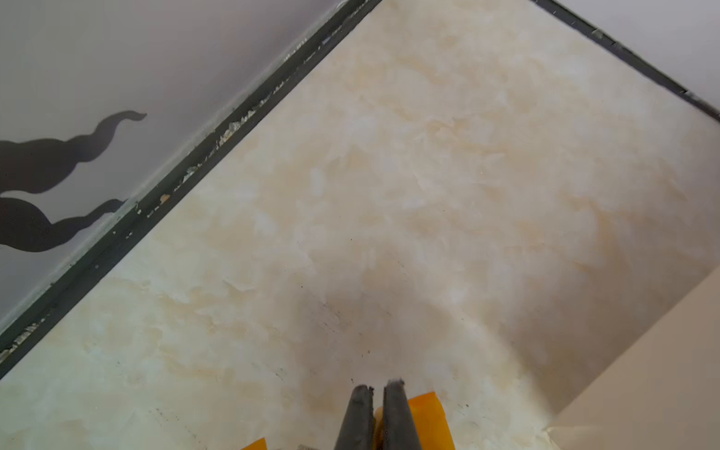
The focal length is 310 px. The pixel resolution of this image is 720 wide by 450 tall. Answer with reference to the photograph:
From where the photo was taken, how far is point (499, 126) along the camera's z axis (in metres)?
0.299

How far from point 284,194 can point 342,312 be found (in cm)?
10.7

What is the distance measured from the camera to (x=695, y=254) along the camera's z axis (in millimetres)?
268

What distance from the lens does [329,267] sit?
0.835 ft

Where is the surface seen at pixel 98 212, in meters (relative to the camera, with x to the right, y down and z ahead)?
(-0.239, -0.010, 0.294)

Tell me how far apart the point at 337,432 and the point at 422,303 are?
0.355ft

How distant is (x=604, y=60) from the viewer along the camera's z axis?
33.0 centimetres

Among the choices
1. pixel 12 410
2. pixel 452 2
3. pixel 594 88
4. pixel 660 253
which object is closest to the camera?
pixel 12 410

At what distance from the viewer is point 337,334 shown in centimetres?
24.0

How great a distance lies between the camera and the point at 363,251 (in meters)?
0.259

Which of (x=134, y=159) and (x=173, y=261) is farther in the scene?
(x=134, y=159)

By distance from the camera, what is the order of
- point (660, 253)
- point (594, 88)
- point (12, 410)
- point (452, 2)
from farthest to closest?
point (452, 2), point (594, 88), point (660, 253), point (12, 410)

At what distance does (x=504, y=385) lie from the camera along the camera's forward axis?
23.2 cm

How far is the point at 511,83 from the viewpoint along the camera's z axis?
0.315m

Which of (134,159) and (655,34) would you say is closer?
(134,159)

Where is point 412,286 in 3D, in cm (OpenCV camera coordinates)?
(4.5, 4.8, 25.2)

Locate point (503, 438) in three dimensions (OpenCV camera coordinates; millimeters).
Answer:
(107, 148, 222)

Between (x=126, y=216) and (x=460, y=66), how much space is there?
0.362m

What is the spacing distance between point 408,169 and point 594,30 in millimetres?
311

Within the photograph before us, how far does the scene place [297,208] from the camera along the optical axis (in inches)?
10.56

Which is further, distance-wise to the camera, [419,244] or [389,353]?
[419,244]

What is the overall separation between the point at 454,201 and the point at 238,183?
0.192m

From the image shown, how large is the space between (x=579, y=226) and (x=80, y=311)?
41.5cm
